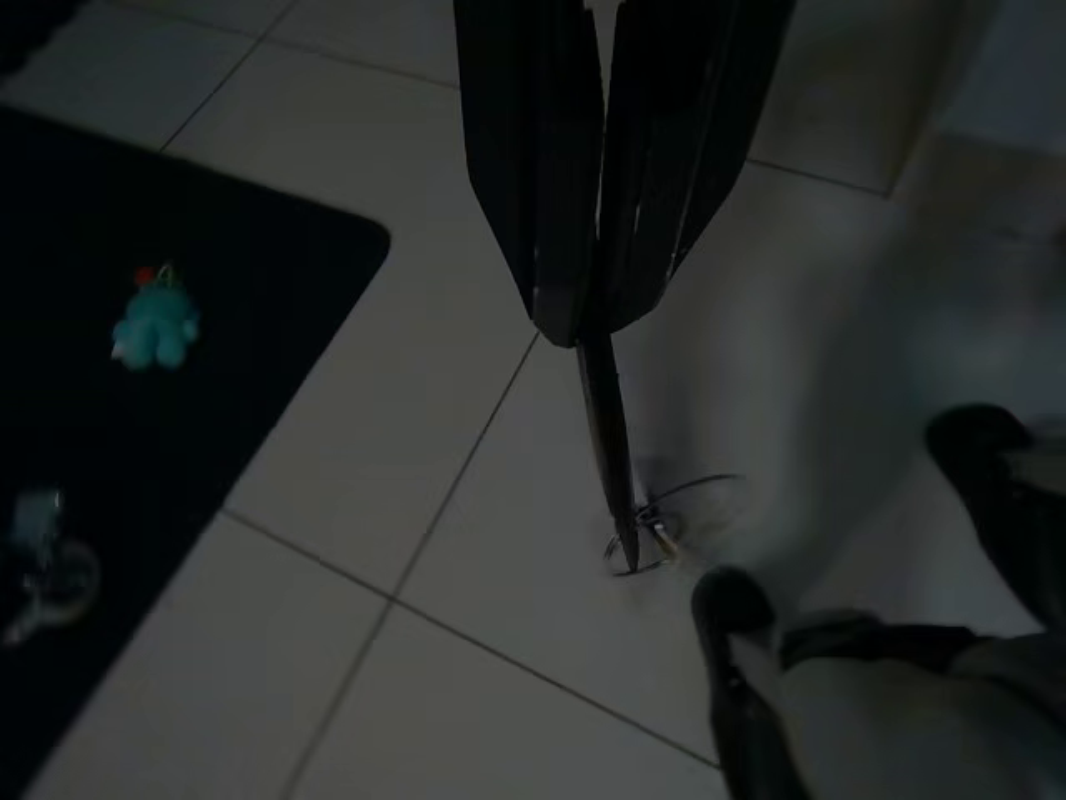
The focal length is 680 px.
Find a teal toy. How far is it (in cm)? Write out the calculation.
Pixel: (155, 325)
Opposite edges: (133, 371), (182, 287)
Apparent size = sqrt((182 - 133)**2 + (371 - 287)**2) = 97 px
Physical size ~ 11.3 cm
Depth = focal length * physical size / apparent size = 680 * 11.3 / 97 = 79.2 cm
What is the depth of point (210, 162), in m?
0.89
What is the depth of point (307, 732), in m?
0.61
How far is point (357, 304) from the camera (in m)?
0.79
